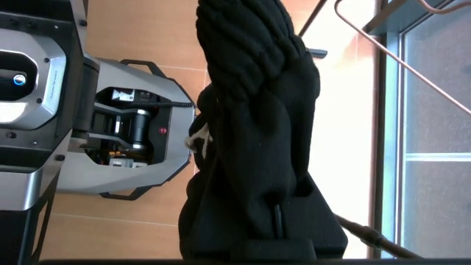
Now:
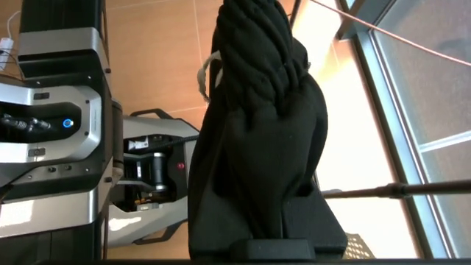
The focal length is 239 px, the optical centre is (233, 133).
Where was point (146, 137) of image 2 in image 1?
[133, 90]
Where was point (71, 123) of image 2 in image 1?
[24, 81]
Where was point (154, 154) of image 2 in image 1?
[137, 111]
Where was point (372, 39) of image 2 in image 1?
[400, 43]
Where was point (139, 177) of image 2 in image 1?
[116, 133]
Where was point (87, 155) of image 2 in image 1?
[37, 126]
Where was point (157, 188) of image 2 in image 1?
[134, 146]
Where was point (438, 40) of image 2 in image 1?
[469, 66]
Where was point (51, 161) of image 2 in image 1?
out of view
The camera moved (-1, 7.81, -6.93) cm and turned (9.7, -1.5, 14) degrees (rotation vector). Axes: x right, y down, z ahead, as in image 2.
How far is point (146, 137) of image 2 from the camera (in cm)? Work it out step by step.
Match in image 1: (133, 90)
Lens distortion: small
Corrected for the turn = (133, 90) rotated by (-9.7, 1.5, -14) degrees = (139, 155)
Parallax in y = 155 - 137 = 18 px
Pixels from centre = 155 - 133 = 22 px
Depth = (focal length · move down - pixels from centre · move ahead) / parallax = (239 · 7.81 - 22 · (-6.93)) / 18 = (1866.59 - (-152.46)) / 18 = 2019.05 / 18 = 112.2 cm
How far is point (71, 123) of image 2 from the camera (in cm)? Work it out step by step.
Match in image 1: (24, 81)
Lens distortion: small
Corrected for the turn = (24, 81) rotated by (-9.7, 1.5, -14) degrees = (34, 172)
Parallax in y = 172 - 123 = 49 px
Pixels from centre = 172 - 133 = 39 px
Depth = (focal length · move down - pixels from centre · move ahead) / parallax = (239 · 7.81 - 39 · (-6.93)) / 49 = (1866.59 - (-270.27)) / 49 = 2136.86 / 49 = 43.6 cm
